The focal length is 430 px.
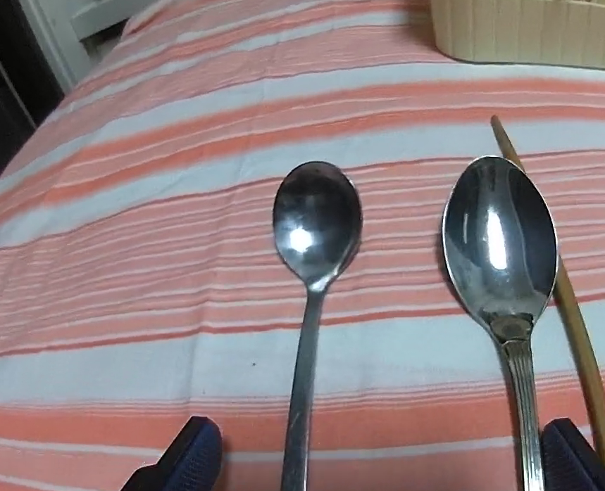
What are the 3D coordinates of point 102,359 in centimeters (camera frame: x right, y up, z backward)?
(-8.3, -4.3, -16.0)

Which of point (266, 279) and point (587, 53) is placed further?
point (587, 53)

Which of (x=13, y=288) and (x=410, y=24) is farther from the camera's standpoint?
(x=410, y=24)

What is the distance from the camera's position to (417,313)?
0.138 metres

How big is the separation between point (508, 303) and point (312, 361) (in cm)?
6.5

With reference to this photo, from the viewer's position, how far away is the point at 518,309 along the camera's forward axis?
121 millimetres

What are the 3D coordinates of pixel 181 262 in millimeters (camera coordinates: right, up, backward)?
(-53, -6, -184)

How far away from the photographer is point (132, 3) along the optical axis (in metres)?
0.603

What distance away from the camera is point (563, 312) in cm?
12.2

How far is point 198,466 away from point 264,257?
89 millimetres

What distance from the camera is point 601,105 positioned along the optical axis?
0.193 m

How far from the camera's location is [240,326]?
153 mm

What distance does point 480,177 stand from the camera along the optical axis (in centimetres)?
14.1

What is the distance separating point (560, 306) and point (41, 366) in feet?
0.700

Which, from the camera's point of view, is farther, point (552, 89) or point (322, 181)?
point (552, 89)

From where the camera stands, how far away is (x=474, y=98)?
0.711 ft

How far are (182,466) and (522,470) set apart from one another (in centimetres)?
8.9
